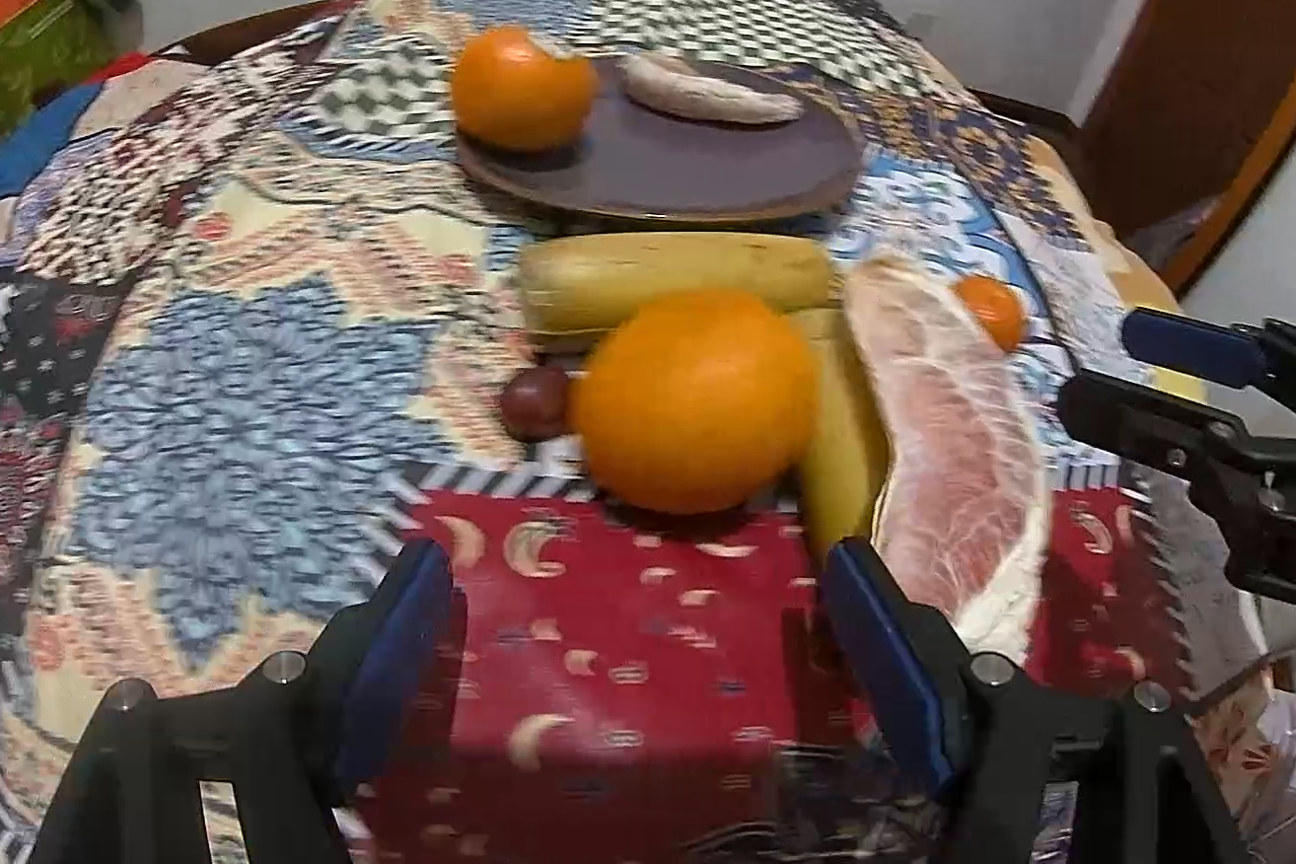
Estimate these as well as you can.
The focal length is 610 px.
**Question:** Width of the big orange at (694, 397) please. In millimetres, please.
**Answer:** 61 millimetres.

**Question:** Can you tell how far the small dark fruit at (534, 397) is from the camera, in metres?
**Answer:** 0.168 metres.

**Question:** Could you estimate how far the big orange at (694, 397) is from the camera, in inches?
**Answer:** 5.3 inches.

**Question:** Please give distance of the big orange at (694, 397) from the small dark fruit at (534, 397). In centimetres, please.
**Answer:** 5.3 centimetres.

